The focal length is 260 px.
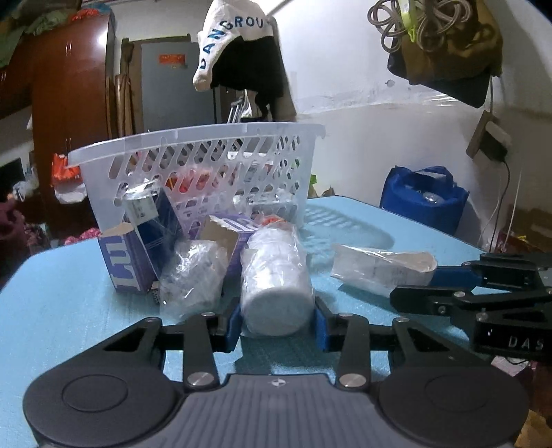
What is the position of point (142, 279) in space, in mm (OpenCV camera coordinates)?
(-109, 28, 190)

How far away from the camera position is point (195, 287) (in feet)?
0.51

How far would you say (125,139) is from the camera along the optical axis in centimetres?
17.9

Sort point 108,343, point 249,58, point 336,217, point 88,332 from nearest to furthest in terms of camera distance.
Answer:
point 108,343, point 88,332, point 336,217, point 249,58

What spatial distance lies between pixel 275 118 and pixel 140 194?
4.586 ft

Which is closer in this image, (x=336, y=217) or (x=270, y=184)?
(x=270, y=184)

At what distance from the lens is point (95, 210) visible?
206 millimetres

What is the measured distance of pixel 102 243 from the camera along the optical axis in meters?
0.18

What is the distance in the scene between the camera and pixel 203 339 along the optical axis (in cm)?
8.5

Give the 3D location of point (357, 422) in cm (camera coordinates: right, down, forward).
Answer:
(1.7, 3.7, 4.3)

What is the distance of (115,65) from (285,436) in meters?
3.14

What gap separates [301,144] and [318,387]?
0.829 ft

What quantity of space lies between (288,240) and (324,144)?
40.11 inches

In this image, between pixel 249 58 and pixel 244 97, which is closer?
pixel 249 58

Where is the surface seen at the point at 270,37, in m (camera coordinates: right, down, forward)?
(-0.025, -1.157, 1.087)

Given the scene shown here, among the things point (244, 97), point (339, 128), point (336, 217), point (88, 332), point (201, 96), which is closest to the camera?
point (88, 332)

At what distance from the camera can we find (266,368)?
133 millimetres

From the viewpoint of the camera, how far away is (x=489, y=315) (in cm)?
8.6

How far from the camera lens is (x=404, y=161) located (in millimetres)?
725

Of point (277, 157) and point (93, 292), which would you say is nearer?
point (93, 292)

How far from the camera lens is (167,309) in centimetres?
15.2

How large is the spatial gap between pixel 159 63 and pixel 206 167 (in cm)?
270.2

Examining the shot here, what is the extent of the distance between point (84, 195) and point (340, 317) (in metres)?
2.40
